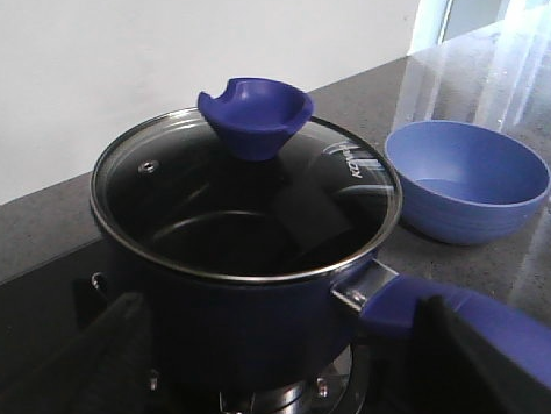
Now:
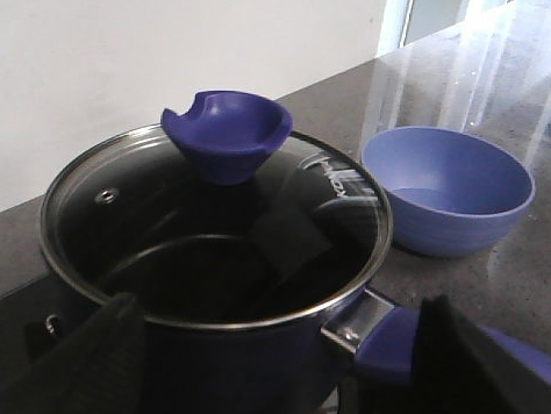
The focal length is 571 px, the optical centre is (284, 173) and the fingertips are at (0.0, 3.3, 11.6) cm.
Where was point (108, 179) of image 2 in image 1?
[150, 153]
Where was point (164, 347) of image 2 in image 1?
[193, 294]
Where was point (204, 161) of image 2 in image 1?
[233, 138]
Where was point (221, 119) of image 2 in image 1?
[250, 102]
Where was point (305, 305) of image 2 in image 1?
[317, 266]
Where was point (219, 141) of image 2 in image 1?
[247, 121]
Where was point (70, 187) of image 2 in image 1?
[117, 159]
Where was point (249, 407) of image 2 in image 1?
[267, 355]
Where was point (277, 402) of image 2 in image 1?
[291, 354]
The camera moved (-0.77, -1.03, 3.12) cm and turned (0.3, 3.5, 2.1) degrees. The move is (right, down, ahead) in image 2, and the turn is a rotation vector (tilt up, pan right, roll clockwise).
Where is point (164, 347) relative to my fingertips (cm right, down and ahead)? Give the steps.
Match in image 1: (193, 294)
Lens distortion: small
Without the rotation = (193, 294) rotated by (-0.3, -3.5, -2.1) degrees = (161, 302)
Disparity in y = 302 - 347 = -45 px
Pixels from centre = 302 - 173 = 129 px
Depth = (focal length * move down - pixels from centre * move ahead) / disparity = (571 * (-1.03) - 129 * 3.12) / (-45) = (-588.13 - 402.48) / (-45) = -990.61 / (-45) = 22.0 cm
Right of the camera = (x - centre x) * depth / focal length = (164 - 284) * 22.0 / 571 = -4.6 cm
Down from the camera = (y - centre y) * depth / focal length = (347 - 173) * 22.0 / 571 = 6.7 cm
Offset = (right, down, depth) - fingertips = (-4.6, 6.7, 22.0) - (0.0, 3.3, 11.6) = (-4.6, 3.4, 10.4) cm
Between the fingers? no
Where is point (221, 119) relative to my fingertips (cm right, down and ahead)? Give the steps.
Match in image 1: (250, 102)
Lens distortion: small, but the parallax is too slight for a reliable depth
Depth by eye ≈ 27.0 cm
Right of the camera = (x - centre x) * depth / focal length = (221 - 284) * 27.0 / 571 = -3.0 cm
Down from the camera = (y - centre y) * depth / focal length = (119 - 173) * 27.0 / 571 = -2.6 cm
Offset = (right, down, depth) - fingertips = (-3.0, -2.6, 27.0) - (0.0, 3.3, 11.6) = (-3.0, -5.9, 15.4) cm
Between the fingers? no
